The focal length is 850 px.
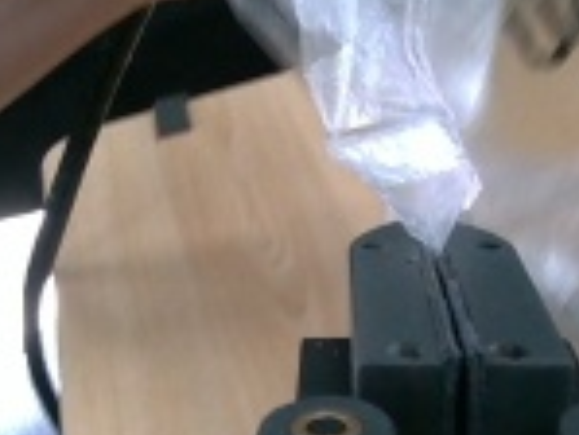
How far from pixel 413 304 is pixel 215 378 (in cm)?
24.6

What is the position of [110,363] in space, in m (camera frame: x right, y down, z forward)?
(-0.071, 0.059, 0.346)

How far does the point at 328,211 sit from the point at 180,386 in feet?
0.385

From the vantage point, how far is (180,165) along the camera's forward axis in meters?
0.466

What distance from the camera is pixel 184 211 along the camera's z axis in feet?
1.400

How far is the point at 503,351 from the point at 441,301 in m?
0.014

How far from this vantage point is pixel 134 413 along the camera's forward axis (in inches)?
12.62

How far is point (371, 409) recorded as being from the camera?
0.239ft

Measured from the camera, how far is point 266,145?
466mm

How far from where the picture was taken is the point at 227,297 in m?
0.364

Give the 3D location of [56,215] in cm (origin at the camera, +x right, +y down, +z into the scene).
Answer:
(-10.2, -0.1, 38.4)

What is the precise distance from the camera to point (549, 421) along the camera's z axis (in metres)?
0.076

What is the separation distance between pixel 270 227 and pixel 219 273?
0.037 meters

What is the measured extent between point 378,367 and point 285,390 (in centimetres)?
24.0

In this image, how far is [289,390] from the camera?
0.312m

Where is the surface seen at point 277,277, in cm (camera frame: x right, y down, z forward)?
(-0.4, 2.6, 36.9)

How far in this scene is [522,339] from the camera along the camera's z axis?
8.0cm
